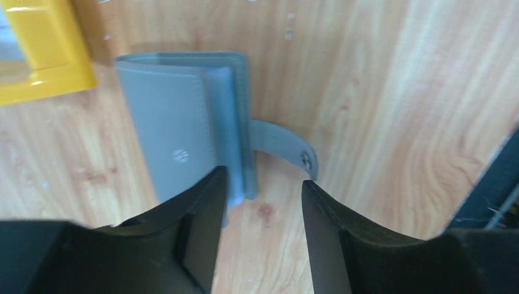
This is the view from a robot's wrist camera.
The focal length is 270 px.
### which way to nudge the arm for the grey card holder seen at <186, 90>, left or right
Left for the grey card holder seen at <186, 90>.

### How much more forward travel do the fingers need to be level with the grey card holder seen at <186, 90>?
Roughly 2.3 centimeters ahead of the tips.

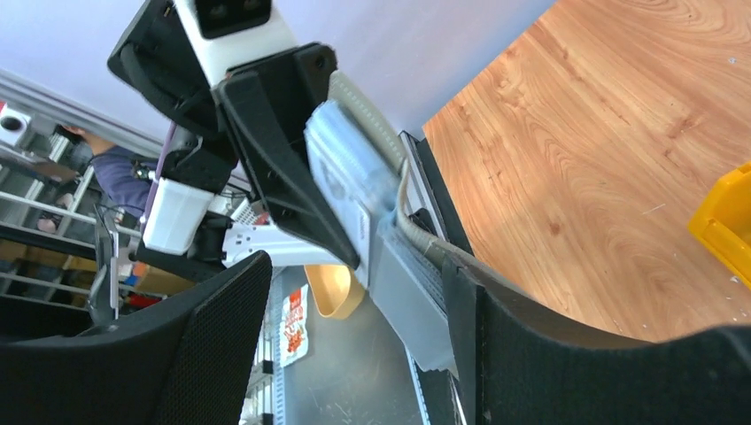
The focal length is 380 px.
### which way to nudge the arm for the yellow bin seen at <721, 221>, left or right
Right for the yellow bin seen at <721, 221>.

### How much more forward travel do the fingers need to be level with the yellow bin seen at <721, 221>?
Roughly 12.4 centimeters ahead of the tips.

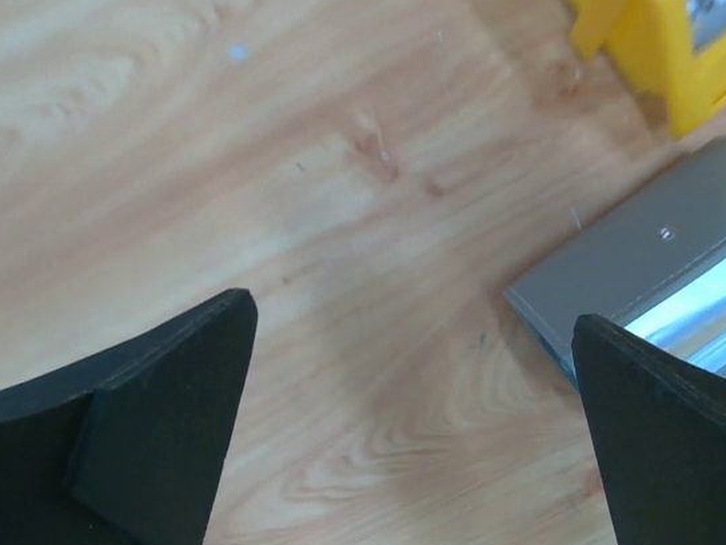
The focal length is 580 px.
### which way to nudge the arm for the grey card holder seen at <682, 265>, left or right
Right for the grey card holder seen at <682, 265>.

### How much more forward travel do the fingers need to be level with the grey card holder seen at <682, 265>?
Roughly 3.5 centimeters ahead of the tips.

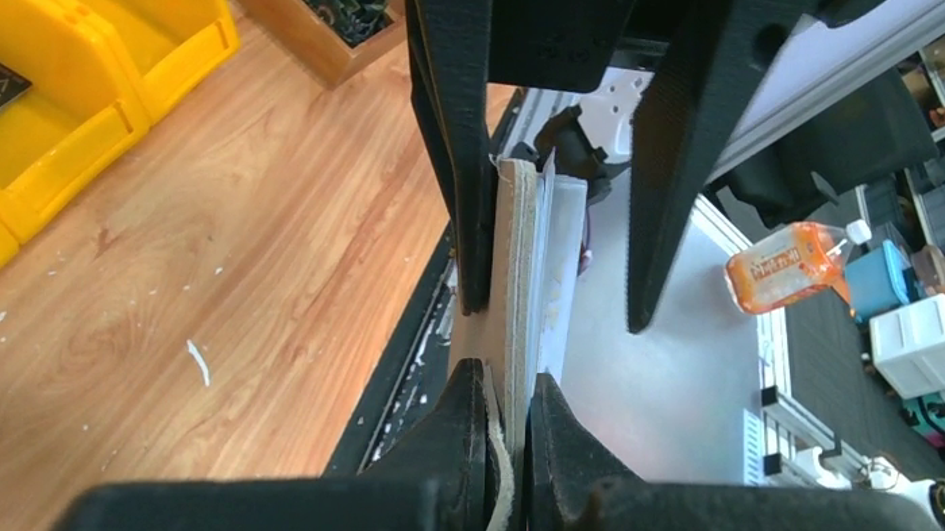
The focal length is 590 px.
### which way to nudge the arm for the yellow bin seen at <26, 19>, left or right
Left for the yellow bin seen at <26, 19>.

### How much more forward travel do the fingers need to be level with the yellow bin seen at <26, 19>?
Roughly 26.4 centimeters ahead of the tips.

